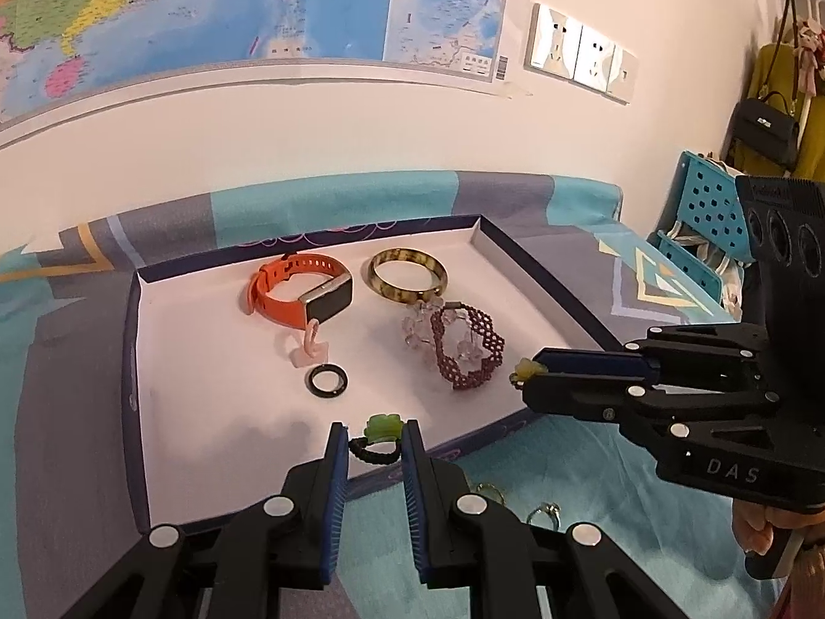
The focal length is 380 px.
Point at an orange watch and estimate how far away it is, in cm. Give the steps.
Position in the image: (325, 300)
Edges: (247, 291), (352, 291)
Apparent span = 352 − 247 = 105 px
Actual span ≈ 7.0 cm
Distance from the camera = focal length × actual span / apparent span = 380 × 7.0 / 105 = 25.3 cm
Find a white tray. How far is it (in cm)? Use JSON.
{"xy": [230, 414], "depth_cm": 19.1}
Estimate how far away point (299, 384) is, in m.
0.211
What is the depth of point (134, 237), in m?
0.265
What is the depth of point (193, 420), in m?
0.185
